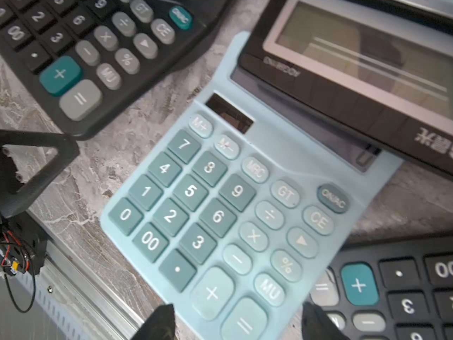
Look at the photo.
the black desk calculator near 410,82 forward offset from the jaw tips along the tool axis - 47 millimetres
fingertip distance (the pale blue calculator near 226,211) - 48 millimetres
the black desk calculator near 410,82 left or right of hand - Right
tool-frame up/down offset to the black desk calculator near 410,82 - Up 78 millimetres
